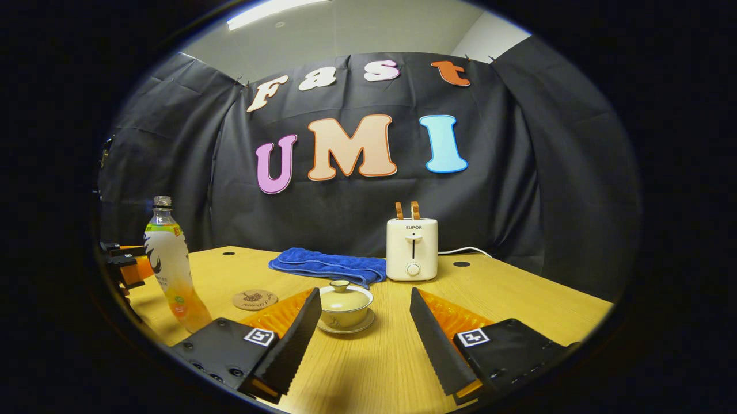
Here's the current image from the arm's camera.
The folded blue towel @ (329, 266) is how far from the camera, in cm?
47.1 centimeters
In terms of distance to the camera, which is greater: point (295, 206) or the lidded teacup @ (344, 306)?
point (295, 206)
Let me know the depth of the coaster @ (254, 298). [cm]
26.7 centimeters
